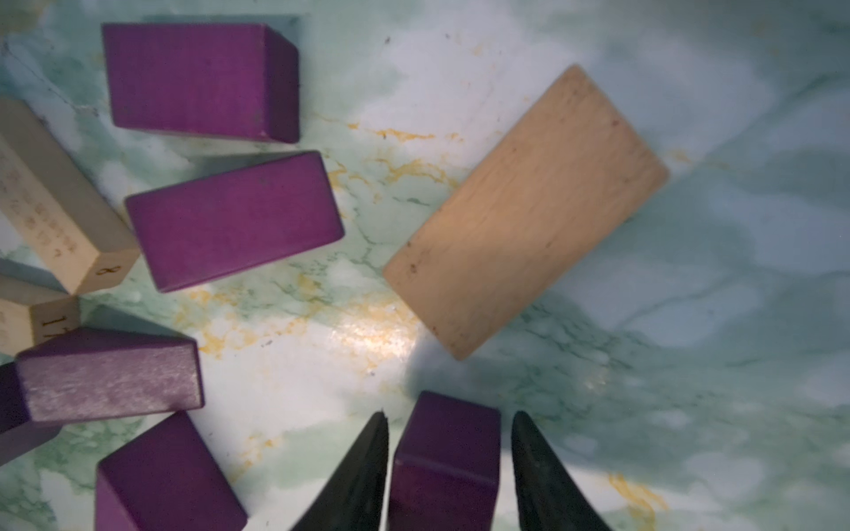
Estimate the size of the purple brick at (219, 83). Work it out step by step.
Real size ≈ 6.2 cm
Edges: (108, 83), (298, 83)
Size in pixels = 298 - 108 = 190 px
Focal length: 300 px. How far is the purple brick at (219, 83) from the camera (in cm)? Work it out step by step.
Depth = focal length × real size / size in pixels = 300 × 6.2 / 190 = 9.8 cm
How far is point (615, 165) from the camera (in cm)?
6.2
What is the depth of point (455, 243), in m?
0.070
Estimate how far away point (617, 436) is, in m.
0.100
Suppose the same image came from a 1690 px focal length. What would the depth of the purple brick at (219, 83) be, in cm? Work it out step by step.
Depth = focal length × real size / size in pixels = 1690 × 6.2 / 190 = 55.1 cm
